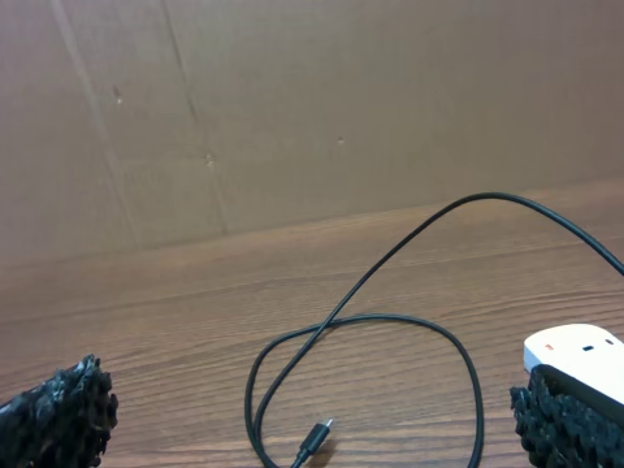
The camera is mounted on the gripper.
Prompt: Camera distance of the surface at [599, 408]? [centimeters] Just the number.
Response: 7.0

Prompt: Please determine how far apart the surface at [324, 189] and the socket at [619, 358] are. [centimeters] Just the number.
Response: 43.2

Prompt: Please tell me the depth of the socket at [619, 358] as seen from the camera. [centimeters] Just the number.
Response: 24.7

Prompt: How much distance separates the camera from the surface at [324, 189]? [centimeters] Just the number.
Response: 62.0

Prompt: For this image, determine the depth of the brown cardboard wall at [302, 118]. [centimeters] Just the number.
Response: 57.9

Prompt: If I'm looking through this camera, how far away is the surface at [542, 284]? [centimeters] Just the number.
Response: 40.6

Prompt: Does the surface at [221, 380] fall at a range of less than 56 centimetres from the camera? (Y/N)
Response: Y

